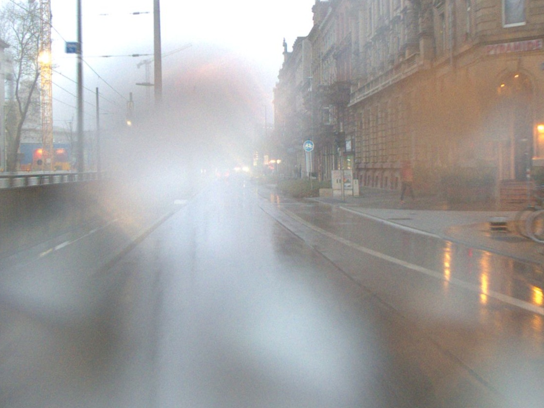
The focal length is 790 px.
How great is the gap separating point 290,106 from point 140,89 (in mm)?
15142

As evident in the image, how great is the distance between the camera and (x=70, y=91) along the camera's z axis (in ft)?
46.5

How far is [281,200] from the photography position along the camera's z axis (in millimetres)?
46247

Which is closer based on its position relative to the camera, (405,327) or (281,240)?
(405,327)

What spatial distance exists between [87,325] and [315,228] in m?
38.8

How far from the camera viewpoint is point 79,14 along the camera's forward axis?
1397 cm

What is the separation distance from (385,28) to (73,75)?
40.3m

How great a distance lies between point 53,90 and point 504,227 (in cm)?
1060

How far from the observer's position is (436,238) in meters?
19.1

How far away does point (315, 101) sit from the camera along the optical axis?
152ft

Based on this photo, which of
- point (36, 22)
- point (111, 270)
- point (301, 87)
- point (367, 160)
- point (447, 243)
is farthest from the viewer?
point (367, 160)

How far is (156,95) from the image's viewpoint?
3244 cm

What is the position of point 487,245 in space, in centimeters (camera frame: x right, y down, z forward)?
(506, 92, 1884)

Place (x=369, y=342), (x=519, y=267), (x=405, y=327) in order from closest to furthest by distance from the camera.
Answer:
1. (x=369, y=342)
2. (x=405, y=327)
3. (x=519, y=267)

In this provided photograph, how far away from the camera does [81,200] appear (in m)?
12.9

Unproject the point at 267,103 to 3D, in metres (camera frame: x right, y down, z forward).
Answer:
(-0.27, -5.62, 46.06)

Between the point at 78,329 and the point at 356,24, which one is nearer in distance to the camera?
the point at 78,329

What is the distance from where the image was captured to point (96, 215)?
563 inches

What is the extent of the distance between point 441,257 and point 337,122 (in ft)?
89.6

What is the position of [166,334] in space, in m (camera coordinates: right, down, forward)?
(-0.98, 1.16, 7.36)

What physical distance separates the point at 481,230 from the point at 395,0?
3399 cm

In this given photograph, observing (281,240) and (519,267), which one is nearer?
(519,267)

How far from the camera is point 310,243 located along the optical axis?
152ft
